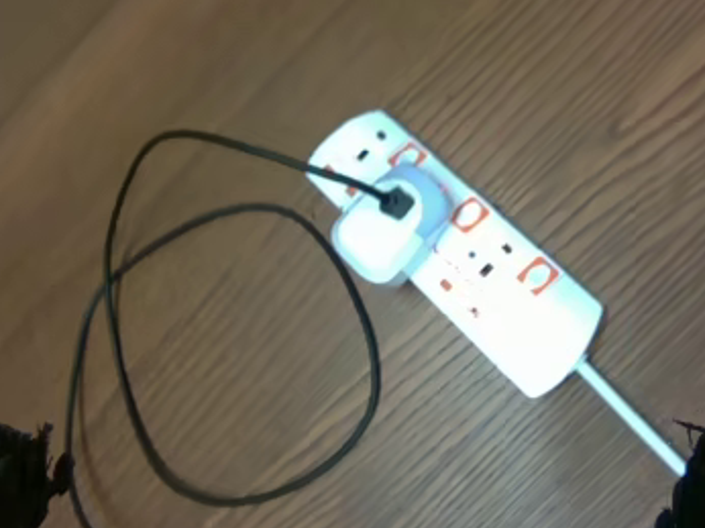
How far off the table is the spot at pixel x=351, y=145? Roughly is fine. It's 25 mm up.
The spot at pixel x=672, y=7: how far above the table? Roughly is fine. Its height is 0 mm.
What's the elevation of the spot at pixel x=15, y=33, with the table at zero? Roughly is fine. It's 46 mm up.
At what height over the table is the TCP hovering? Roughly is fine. The drop is 312 mm.
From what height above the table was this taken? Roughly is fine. It's 407 mm up.
